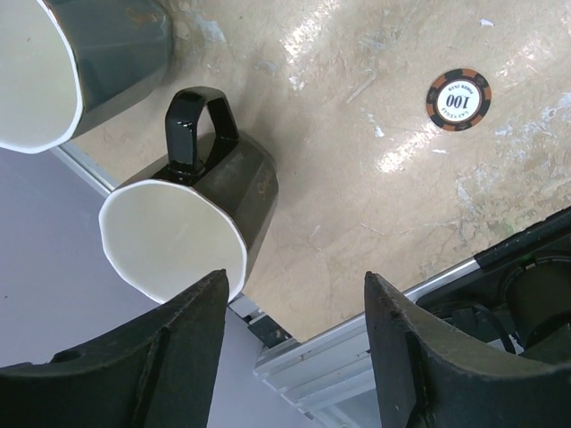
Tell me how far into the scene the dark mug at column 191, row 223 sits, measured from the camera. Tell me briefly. Looks like 21 cm.
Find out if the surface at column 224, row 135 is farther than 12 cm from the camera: yes
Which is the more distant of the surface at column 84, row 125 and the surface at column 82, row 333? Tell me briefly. Farther: the surface at column 82, row 333
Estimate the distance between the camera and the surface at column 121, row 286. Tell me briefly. 36 cm, roughly.
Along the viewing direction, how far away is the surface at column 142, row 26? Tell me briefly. 21 cm or so.
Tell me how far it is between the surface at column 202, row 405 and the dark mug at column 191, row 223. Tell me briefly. 12 cm or so.
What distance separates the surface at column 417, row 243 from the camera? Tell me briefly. Somewhere near 30 cm.
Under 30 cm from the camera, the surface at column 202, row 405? yes
